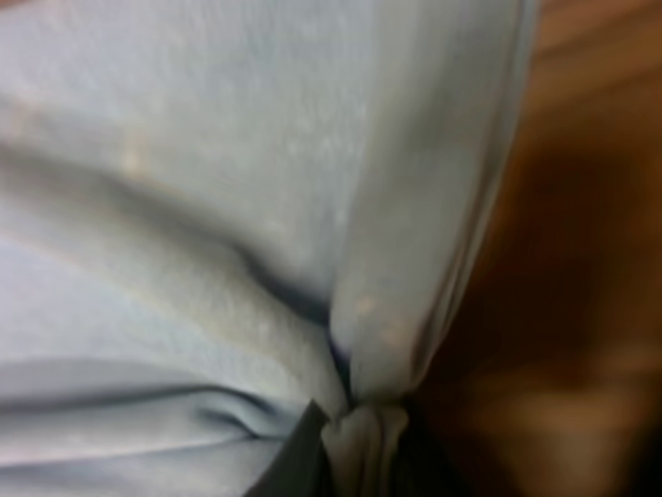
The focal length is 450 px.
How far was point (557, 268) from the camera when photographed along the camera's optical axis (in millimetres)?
91

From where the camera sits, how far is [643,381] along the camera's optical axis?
9.0cm

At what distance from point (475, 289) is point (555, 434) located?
0.038 metres

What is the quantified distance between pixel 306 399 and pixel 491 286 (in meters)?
0.048

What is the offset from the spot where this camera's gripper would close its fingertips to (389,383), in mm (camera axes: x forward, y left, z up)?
(5, -7, 4)

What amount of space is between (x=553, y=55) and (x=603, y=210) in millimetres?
32

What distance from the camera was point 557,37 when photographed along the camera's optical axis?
8.3cm

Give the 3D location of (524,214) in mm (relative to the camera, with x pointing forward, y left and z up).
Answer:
(91, -41, 7)

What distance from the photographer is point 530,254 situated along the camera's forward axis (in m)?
0.092

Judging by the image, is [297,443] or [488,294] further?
[488,294]

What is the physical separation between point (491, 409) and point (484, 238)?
0.133ft

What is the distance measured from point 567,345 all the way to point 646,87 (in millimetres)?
54

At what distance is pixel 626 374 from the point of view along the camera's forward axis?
9.1 centimetres

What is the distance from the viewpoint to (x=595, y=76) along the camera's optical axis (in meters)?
0.082

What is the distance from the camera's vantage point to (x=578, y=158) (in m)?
0.086

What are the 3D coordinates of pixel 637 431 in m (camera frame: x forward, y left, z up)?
(0.092, -0.067, -0.040)

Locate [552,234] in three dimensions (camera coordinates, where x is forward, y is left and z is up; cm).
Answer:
(9.0, -4.6, 0.3)

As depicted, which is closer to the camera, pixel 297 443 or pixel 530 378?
pixel 297 443

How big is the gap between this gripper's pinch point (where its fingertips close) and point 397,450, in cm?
3.1

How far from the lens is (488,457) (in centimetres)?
10.4

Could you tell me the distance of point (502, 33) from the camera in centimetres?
8.4

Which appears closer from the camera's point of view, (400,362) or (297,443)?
(297,443)
